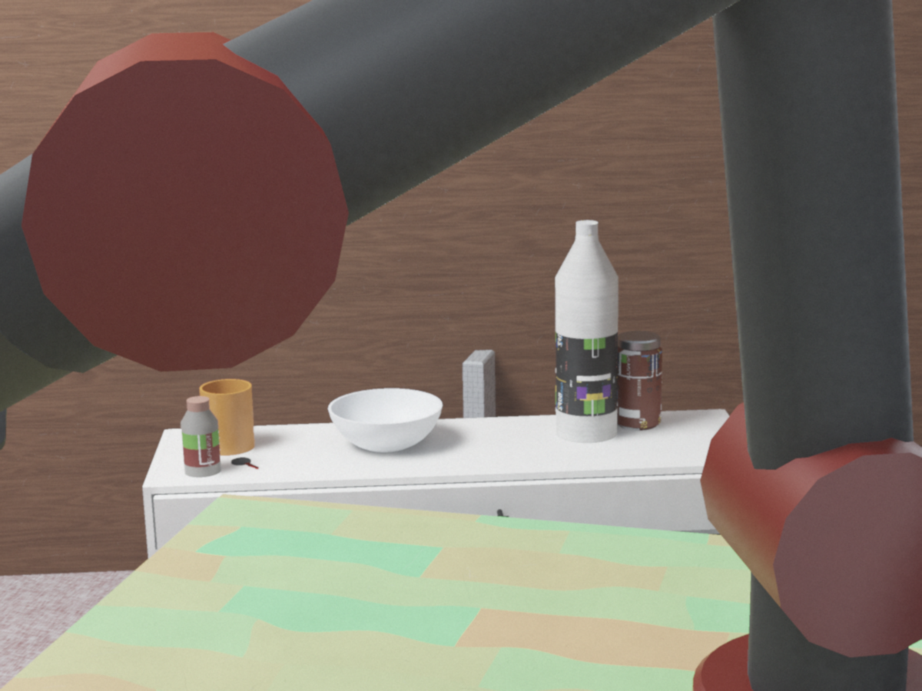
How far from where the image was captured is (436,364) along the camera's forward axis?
9.522ft

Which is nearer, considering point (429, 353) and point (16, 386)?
point (16, 386)

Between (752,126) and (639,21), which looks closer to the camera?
(639,21)

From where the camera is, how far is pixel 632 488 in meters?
2.13

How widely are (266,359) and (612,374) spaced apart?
0.87m

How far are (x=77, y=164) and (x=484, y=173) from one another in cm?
236.2

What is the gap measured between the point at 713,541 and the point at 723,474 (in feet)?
0.91

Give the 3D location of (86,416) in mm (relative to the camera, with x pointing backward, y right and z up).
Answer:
(-2891, -689, -131)

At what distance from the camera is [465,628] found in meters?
0.91

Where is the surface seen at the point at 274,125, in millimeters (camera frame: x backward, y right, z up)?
(-474, -56, 66)

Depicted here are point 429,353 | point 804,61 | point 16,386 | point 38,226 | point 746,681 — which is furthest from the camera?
point 429,353

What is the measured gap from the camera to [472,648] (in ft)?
2.90

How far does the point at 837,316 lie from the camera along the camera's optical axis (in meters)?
0.68

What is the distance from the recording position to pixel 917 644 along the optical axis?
877mm

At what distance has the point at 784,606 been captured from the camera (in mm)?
691

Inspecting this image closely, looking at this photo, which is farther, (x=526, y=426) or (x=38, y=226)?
(x=526, y=426)

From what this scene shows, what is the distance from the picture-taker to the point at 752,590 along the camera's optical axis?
0.76 meters

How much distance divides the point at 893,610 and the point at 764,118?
22.7 centimetres

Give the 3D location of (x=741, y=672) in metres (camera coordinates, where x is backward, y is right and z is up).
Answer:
(-0.776, 0.139, -0.162)

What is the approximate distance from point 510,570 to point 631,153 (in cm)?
191.4

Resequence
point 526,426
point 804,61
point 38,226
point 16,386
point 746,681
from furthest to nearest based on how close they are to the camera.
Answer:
point 526,426 > point 746,681 > point 804,61 > point 16,386 > point 38,226

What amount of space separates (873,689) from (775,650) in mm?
48

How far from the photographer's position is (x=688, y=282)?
2.89 m
